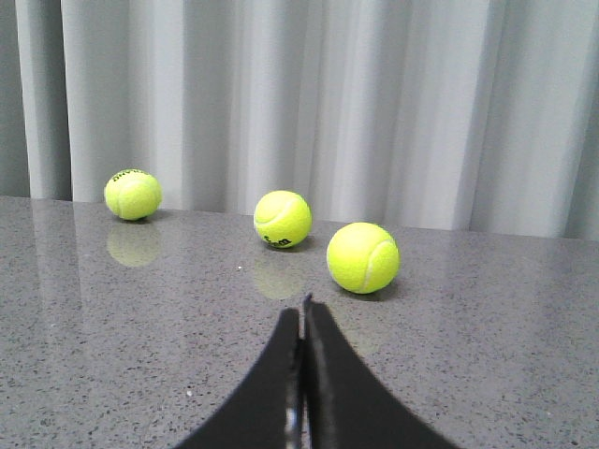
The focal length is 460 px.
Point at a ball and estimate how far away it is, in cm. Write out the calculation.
Pixel: (362, 252)
Edges: (327, 258), (400, 258)
Size in pixels = 400 - 327 = 73 px
Physical size ≈ 6.6 cm
Distance = focal length · physical size / size in pixels = 460 · 6.6 / 73 = 41.6 cm
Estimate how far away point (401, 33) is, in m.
0.63
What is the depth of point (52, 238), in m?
0.53
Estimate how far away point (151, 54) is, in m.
0.64
